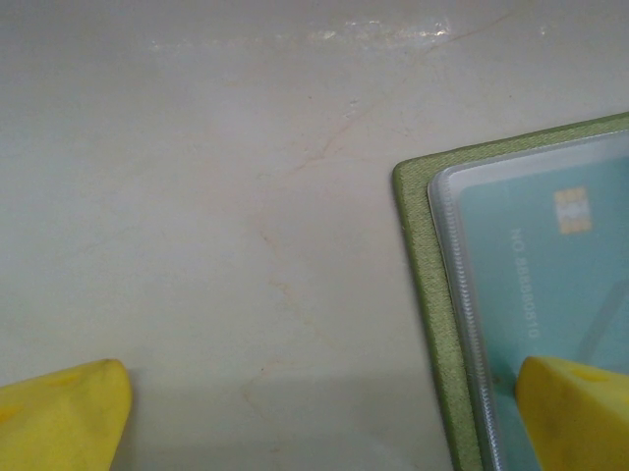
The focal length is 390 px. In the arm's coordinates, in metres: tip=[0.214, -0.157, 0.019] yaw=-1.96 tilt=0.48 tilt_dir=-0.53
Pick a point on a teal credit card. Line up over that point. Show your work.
Teal credit card: pixel (544, 240)
Where the gripper would land: (319, 370)
Error right in the picture ≈ 0.055 m
Error up in the picture ≈ 0.034 m
Picture right, in the arm's axes = (cos(yaw), sin(yaw)) = (cos(-1.96), sin(-1.96)) = (-0.379, -0.925)
Picture up, in the arm's axes = (-sin(yaw), cos(yaw)) = (0.925, -0.379)
Move = error right × picture right + error up × picture up = 0.055 × (-0.379, -0.925) + 0.034 × (0.925, -0.379) = (0.011, -0.064) m
Target = tip + move = (0.214, -0.157) + (0.011, -0.064) = (0.225, -0.221) m
Distance to move = √(0.011² + (-0.064)²) = 0.065 m
Lined up to begin with (within 0.02 m)? 0.065 ≥ 0.02, so no
